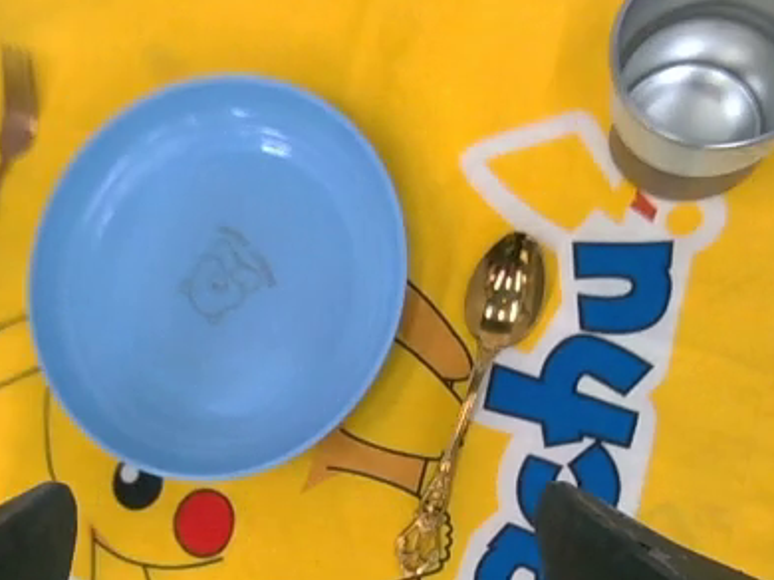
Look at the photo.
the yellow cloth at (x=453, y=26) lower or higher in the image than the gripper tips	higher
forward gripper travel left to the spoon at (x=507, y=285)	18 centimetres
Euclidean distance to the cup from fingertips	29 centimetres
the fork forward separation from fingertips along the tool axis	32 centimetres
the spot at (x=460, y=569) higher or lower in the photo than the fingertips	lower
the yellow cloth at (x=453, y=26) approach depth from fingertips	30 centimetres
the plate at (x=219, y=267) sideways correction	5 centimetres left
